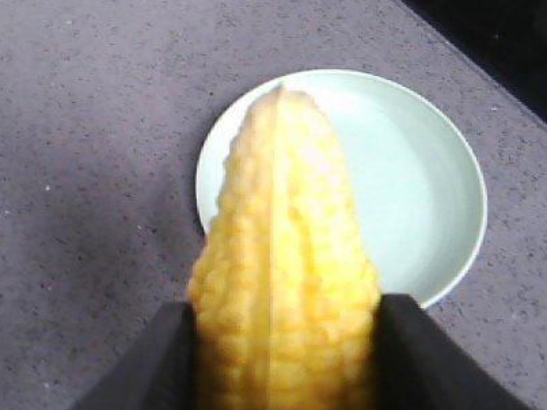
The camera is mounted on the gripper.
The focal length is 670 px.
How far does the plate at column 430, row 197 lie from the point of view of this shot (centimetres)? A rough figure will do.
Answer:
around 47 cm
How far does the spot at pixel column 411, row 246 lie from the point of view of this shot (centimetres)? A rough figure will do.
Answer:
around 45 cm
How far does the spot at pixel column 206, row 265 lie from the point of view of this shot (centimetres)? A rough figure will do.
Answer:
around 12 cm
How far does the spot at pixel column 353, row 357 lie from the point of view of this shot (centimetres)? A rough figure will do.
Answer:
around 11 cm
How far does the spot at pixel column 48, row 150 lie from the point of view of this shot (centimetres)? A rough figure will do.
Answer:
around 49 cm
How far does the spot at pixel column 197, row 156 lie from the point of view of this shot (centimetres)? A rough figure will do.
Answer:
around 49 cm
